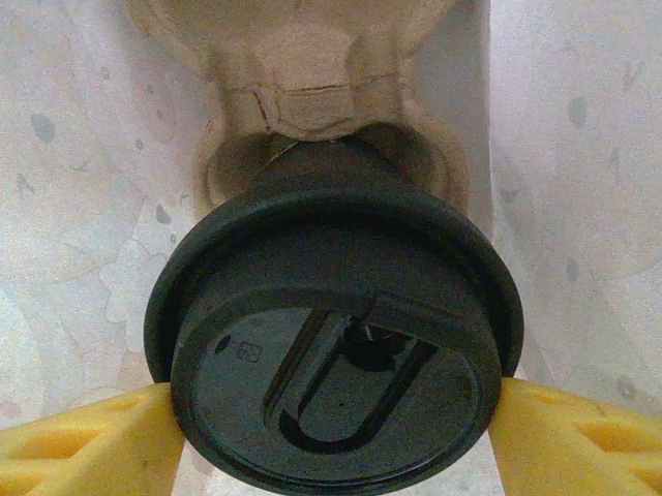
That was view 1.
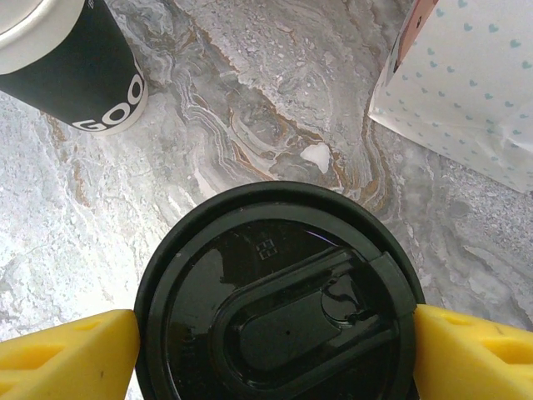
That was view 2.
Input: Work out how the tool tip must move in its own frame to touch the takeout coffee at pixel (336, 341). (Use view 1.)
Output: left by 0.0cm, up by 2.4cm, back by 0.8cm
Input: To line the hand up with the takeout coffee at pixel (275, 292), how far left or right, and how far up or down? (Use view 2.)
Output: right by 0.1cm, up by 1.1cm
